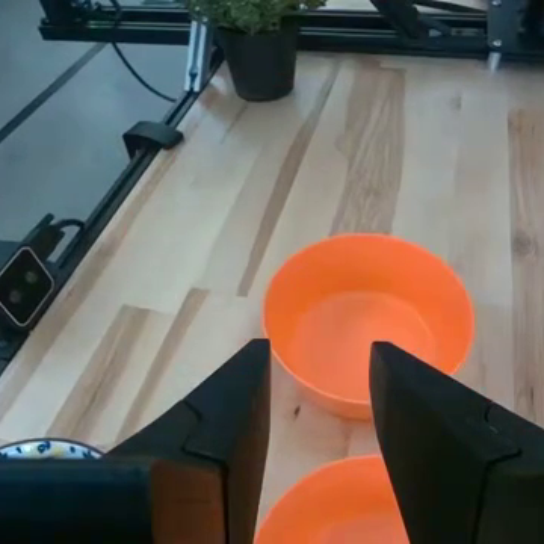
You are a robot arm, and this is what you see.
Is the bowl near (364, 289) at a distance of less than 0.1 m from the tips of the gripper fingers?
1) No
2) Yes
1) No
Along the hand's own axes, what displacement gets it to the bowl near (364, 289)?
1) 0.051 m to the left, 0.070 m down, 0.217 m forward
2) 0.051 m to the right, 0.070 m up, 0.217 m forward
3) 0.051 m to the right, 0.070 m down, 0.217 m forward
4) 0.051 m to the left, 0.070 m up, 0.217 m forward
3) 0.051 m to the right, 0.070 m down, 0.217 m forward
